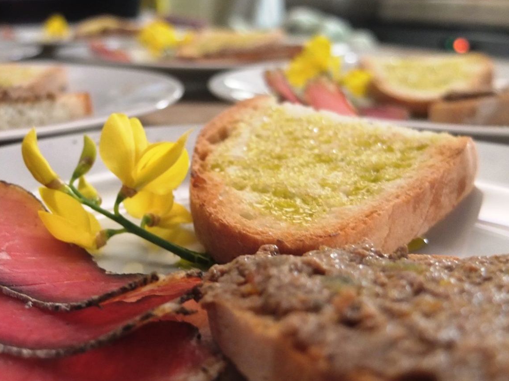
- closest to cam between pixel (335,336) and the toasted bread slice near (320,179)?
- The closer one is pixel (335,336).
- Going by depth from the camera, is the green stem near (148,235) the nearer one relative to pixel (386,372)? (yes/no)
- No
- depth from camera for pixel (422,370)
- The depth is 11.5 cm.
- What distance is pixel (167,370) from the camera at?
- Somewhere near 14.2 cm.
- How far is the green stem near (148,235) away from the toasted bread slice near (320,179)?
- The distance is about 5.9 cm.
